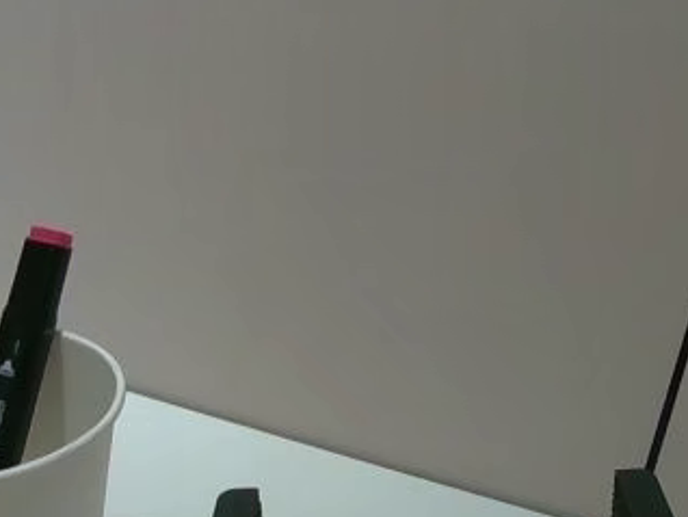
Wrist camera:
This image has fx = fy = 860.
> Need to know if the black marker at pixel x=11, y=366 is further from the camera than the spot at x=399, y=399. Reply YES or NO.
NO
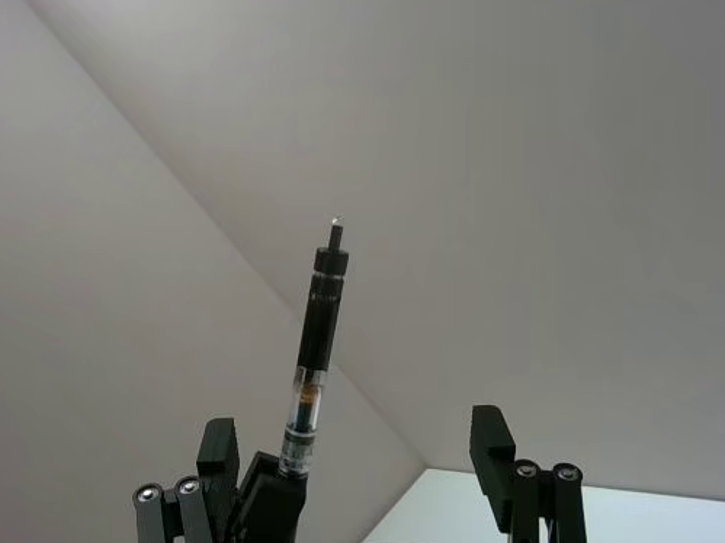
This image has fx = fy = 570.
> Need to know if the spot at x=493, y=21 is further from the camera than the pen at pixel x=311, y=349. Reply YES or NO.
YES
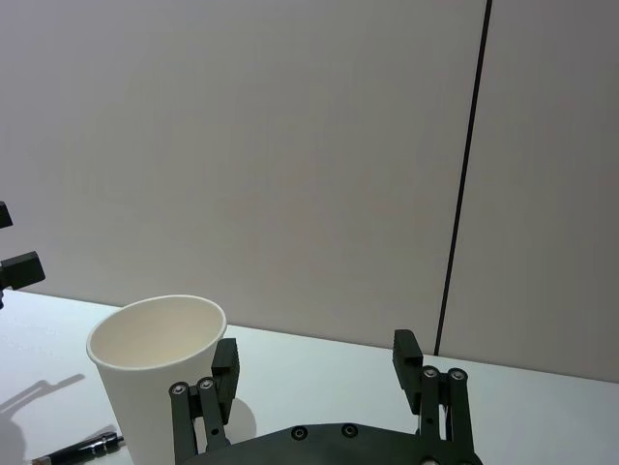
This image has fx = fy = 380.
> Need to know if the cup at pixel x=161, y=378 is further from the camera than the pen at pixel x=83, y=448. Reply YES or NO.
NO
